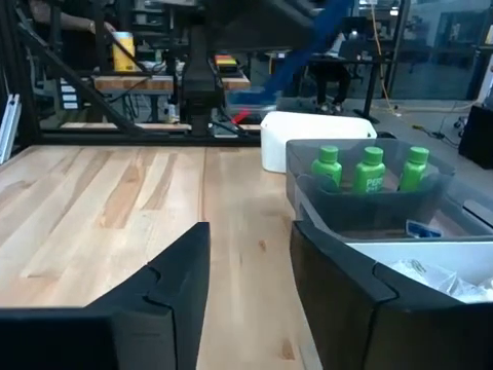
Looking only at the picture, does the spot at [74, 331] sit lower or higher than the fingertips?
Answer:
Lower
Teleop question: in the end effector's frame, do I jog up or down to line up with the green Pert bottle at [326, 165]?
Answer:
Down
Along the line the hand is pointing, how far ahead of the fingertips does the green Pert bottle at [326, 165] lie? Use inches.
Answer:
11.9 in
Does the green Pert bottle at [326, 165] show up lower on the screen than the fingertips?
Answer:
No
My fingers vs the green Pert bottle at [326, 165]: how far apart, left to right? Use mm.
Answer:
Right: 113 mm
